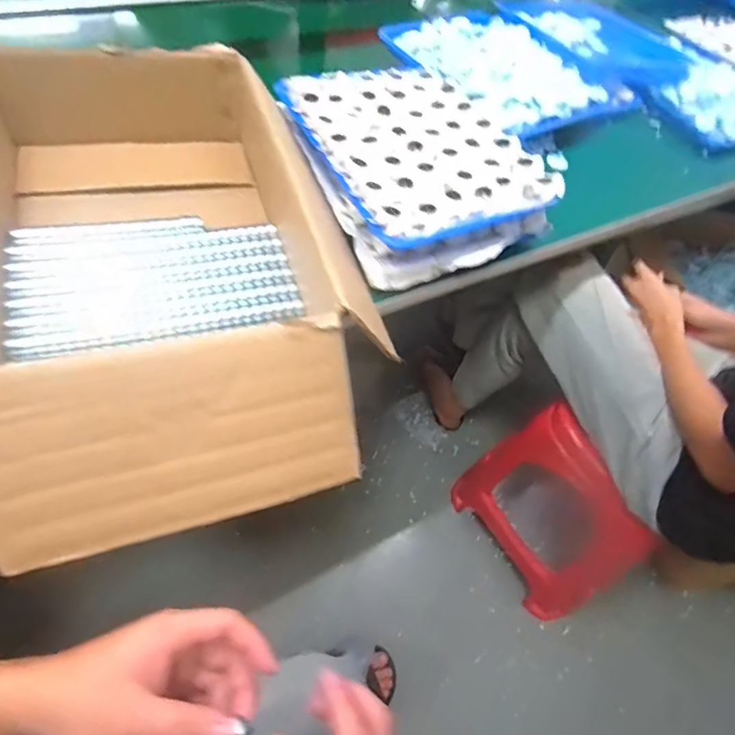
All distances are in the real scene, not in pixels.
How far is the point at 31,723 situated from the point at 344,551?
89.1 centimetres

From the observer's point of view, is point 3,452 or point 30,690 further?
point 3,452

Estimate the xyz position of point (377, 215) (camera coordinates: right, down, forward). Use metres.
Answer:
(0.011, -0.164, 0.527)

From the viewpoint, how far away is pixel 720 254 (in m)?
1.347

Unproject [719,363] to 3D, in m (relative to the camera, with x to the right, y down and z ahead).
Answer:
(0.544, -0.007, 0.755)

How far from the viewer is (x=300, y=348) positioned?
0.380 m

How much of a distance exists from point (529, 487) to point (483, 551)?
0.196 meters

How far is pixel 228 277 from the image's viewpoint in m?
0.508

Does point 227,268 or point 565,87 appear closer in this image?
point 227,268

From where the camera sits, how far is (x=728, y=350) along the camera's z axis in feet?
2.518

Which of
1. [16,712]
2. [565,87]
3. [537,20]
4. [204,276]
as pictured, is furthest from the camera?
[537,20]

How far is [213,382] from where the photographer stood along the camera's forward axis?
35.6 centimetres

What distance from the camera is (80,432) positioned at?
332 mm

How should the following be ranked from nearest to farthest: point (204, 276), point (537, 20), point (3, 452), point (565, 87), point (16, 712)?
point (16, 712)
point (3, 452)
point (204, 276)
point (565, 87)
point (537, 20)

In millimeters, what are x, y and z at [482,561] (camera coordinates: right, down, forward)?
(266, 447, 1125)

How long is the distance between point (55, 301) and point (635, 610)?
1.190 meters

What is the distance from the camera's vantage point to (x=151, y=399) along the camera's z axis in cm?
34.3

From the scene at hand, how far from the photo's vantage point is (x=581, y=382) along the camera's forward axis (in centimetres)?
76.2

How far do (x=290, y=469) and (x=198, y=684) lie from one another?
15.3cm

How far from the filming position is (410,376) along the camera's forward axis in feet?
4.387

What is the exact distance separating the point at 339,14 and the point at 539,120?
0.636 m

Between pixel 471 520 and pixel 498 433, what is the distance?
24.9 centimetres
